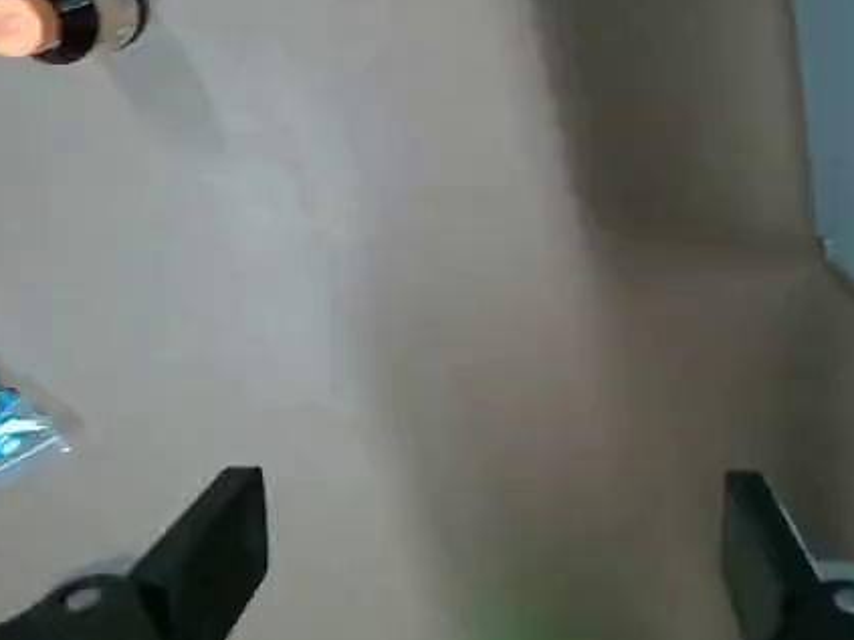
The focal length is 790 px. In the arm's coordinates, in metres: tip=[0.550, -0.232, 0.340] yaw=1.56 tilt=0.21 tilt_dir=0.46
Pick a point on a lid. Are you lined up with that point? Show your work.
Lid: at (15, 21)
Where the gripper would land: (481, 139)
Error right in the picture ≈ -0.206 m
Error up in the picture ≈ 0.080 m
Picture right, in the arm's axes = (cos(yaw), sin(yaw)) = (cos(1.56), sin(1.56)) = (0.011, 1.000)
Picture up, in the arm's axes = (-sin(yaw), cos(yaw)) = (-1.000, 0.011)
Move = error right × picture right + error up × picture up = -0.206 × (0.011, 1.000) + 0.080 × (-1.000, 0.011) = (-0.082, -0.205) m
New position = tip + move = (0.550, -0.232) + (-0.082, -0.205) = (0.468, -0.437) m
Length of the move = √((-0.082)² + (-0.205)²) = 0.221 m
Lined up (within 0.02 m)? 0.221 ≥ 0.02, so no
